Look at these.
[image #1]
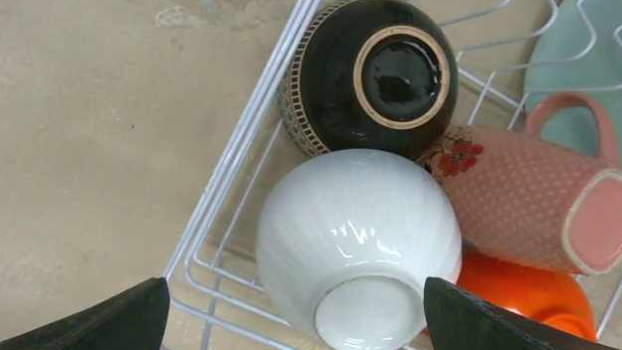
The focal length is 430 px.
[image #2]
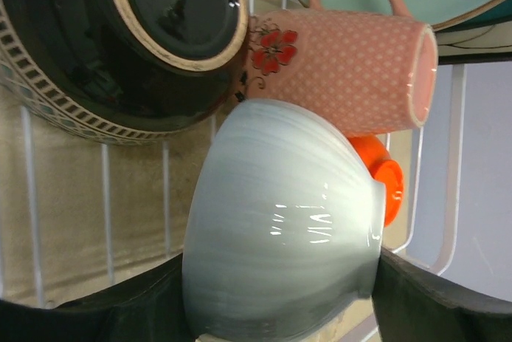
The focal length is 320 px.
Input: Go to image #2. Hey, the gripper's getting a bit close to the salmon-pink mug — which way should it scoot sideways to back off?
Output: left
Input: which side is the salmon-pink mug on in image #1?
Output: right
